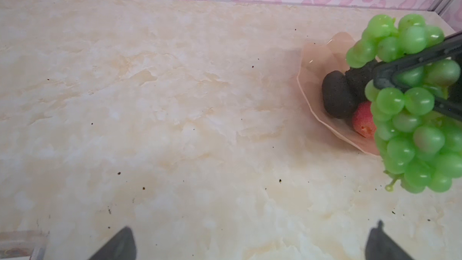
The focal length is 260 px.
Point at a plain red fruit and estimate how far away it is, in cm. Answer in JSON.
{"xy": [363, 122], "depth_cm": 39.9}
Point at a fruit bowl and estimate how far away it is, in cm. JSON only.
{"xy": [322, 57], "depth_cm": 47.9}
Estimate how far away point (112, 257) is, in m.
0.08
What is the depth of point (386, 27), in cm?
20.6
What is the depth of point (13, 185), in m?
0.30
